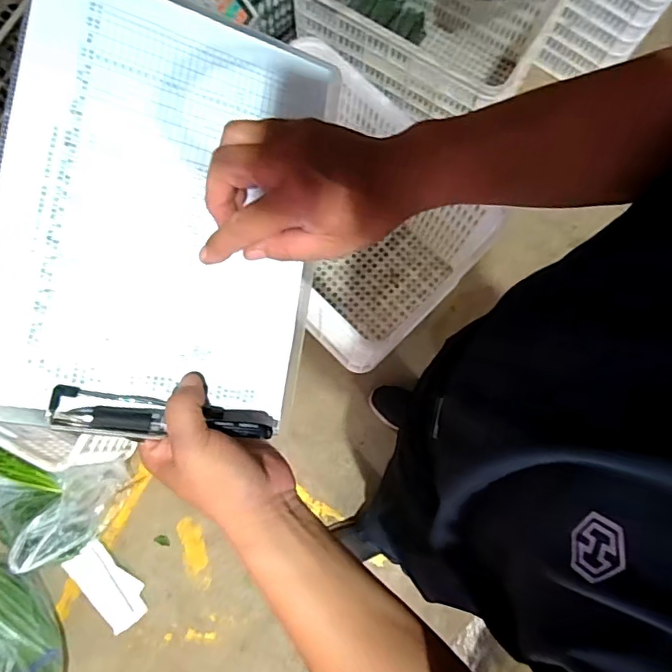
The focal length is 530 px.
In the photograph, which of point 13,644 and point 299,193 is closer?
point 299,193

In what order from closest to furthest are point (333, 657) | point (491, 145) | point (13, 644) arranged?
point (333, 657)
point (491, 145)
point (13, 644)

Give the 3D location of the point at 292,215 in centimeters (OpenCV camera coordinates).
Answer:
(-2.8, -7.5, 33.5)

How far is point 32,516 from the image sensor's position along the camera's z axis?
1.213 metres

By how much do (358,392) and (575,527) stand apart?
3.836ft

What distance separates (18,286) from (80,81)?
5.62 inches

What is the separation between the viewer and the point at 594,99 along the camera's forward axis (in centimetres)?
38.7

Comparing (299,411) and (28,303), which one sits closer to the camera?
(28,303)

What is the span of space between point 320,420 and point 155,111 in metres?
1.083

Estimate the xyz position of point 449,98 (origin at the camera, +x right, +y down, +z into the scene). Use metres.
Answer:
(0.266, -0.560, 1.304)

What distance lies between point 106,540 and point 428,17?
165.4cm

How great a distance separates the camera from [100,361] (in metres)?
0.348

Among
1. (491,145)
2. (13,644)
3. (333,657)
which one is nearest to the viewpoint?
(333,657)

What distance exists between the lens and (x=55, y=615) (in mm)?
1228

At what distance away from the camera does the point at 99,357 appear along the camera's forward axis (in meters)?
0.348

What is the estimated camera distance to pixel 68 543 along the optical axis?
1.170 m

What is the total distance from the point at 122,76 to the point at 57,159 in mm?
74

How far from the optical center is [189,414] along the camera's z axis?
1.114 feet

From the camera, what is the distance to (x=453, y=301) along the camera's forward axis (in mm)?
1439

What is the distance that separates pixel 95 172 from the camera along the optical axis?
0.354 m

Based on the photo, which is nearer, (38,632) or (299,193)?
(299,193)

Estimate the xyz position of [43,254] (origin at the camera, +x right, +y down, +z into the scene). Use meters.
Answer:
(-0.189, -0.052, 0.335)

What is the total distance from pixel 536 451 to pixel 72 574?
131.9cm
